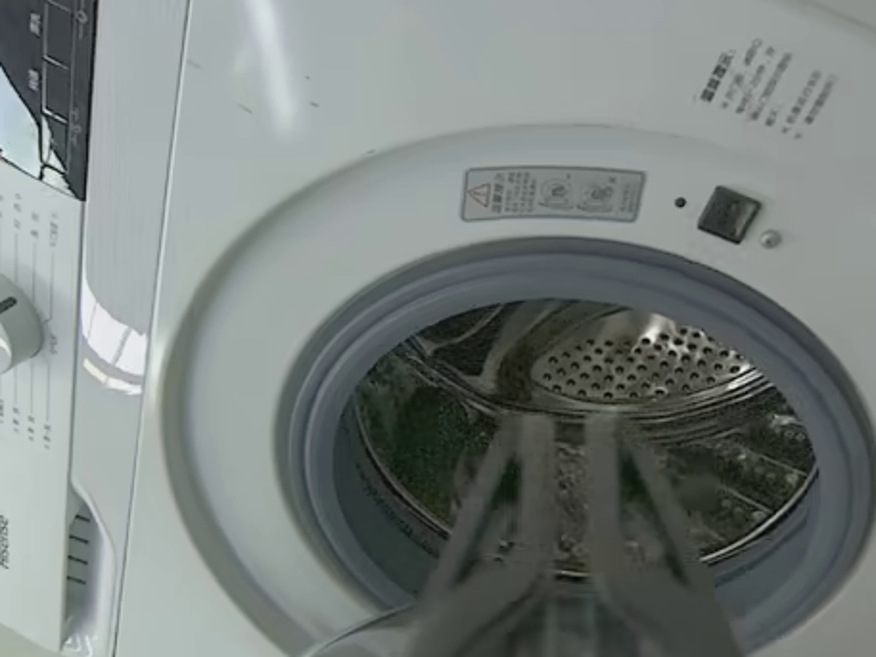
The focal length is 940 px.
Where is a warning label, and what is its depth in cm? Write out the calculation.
Position in the image: (507, 194)
Endpoints: (464, 194), (641, 194)
Size in the image = 641 - 464 = 177 px
Actual size ≈ 8.1 cm
Distance from the camera = focal length × actual size / size in the image = 940 × 8.1 / 177 = 43.0 cm
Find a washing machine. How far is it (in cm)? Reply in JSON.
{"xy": [480, 108], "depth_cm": 38.9}
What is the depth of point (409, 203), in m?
0.44
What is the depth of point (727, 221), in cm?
42.9
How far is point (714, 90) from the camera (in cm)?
37.5
